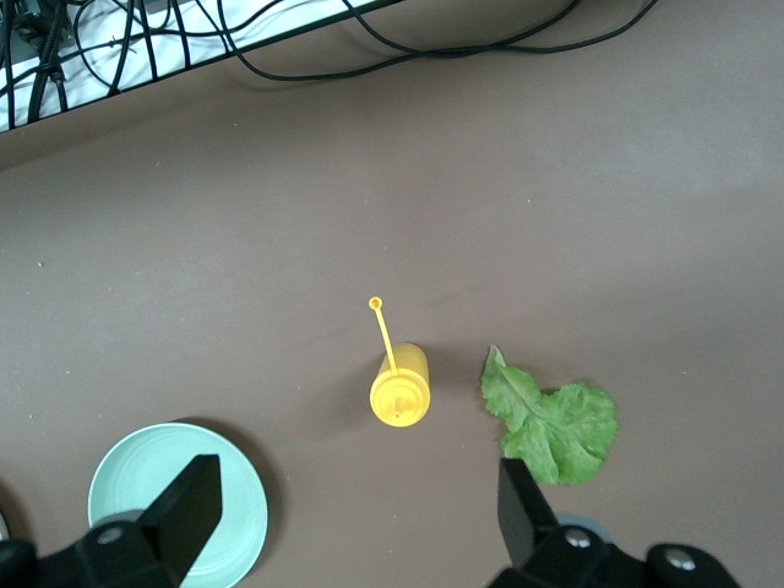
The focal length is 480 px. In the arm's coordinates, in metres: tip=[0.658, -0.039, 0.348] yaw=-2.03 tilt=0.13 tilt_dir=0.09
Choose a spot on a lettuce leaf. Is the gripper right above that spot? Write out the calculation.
Lettuce leaf: at (551, 424)
Where the gripper would land: (397, 368)
Gap right in the image ≈ 0.153 m
Gap up in the image ≈ -0.080 m
Image right, in the arm's axes = (cos(yaw), sin(yaw)) = (cos(-2.03), sin(-2.03)) = (-0.443, -0.896)
Image up, in the arm's axes = (-sin(yaw), cos(yaw)) = (0.896, -0.443)
Move = gap right × image right + gap up × image up = 0.153 × (-0.443, -0.896) + (-0.080) × (0.896, -0.443) = (-0.139, -0.102) m
New position = tip + move = (0.658, -0.039) + (-0.139, -0.102) = (0.519, -0.141) m
Distance to move = √((-0.139)² + (-0.102)²) = 0.172 m
Lined up (within 0.02 m)? 0.172 ≥ 0.02, so no
